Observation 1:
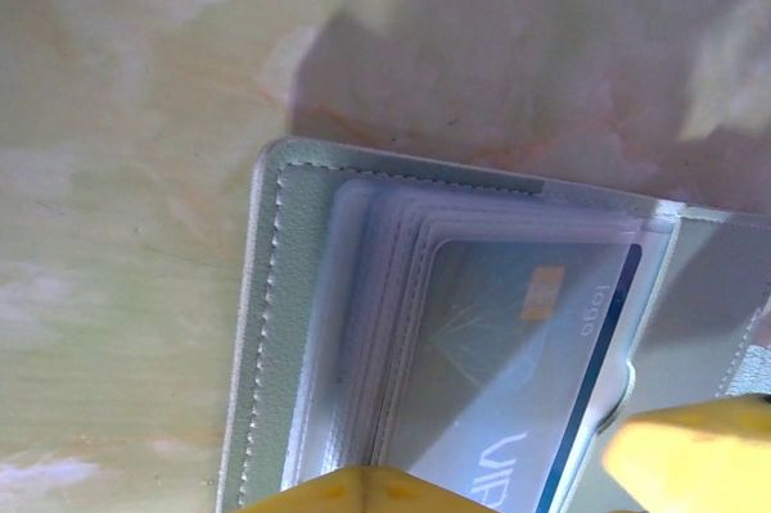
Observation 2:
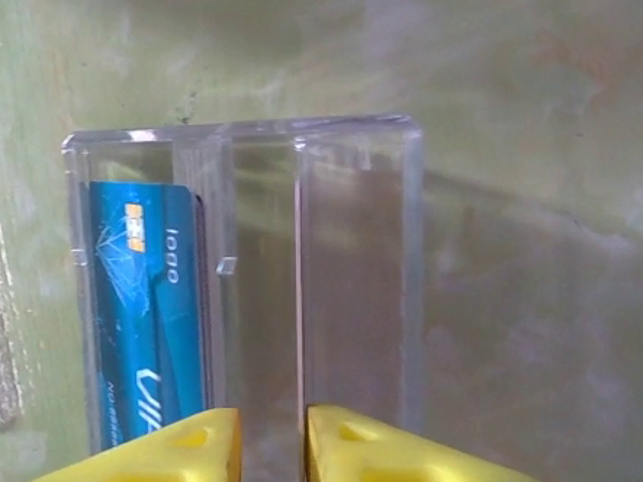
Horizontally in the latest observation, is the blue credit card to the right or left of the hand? Left
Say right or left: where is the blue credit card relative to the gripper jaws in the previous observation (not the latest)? Right
